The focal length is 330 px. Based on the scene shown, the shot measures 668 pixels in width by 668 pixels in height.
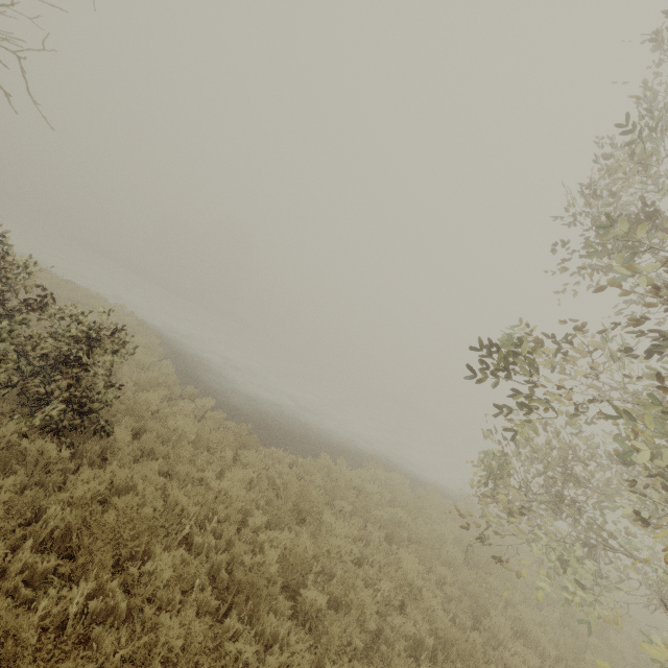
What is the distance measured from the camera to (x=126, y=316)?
15.4 m

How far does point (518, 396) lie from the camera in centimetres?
418

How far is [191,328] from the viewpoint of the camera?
90.0ft

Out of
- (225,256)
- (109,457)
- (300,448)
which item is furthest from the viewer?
(225,256)

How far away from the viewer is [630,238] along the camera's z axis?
10.5 ft

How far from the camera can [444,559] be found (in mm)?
7992

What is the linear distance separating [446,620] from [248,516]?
13.2 ft

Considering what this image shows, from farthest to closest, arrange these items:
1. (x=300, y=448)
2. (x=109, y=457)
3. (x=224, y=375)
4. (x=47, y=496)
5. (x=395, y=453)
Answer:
1. (x=395, y=453)
2. (x=224, y=375)
3. (x=300, y=448)
4. (x=109, y=457)
5. (x=47, y=496)

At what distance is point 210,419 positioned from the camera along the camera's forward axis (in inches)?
373

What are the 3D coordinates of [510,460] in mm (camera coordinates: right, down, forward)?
(3553, 2547, 6707)

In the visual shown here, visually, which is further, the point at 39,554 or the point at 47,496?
the point at 47,496

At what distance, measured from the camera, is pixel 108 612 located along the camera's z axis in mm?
3594

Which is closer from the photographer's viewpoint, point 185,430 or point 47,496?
point 47,496

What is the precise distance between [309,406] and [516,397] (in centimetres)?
1688

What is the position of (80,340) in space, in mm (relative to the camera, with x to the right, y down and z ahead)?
(-4624, 124, 6102)

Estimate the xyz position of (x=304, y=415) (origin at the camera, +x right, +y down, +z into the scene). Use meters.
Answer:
(-1.52, 4.18, 17.05)

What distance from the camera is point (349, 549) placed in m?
6.74

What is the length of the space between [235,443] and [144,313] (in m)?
18.0

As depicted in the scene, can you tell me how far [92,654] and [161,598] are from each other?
36.6 inches

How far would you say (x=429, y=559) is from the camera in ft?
24.8

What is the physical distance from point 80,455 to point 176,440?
2131mm

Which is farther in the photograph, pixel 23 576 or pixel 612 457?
pixel 612 457

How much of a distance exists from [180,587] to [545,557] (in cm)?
543
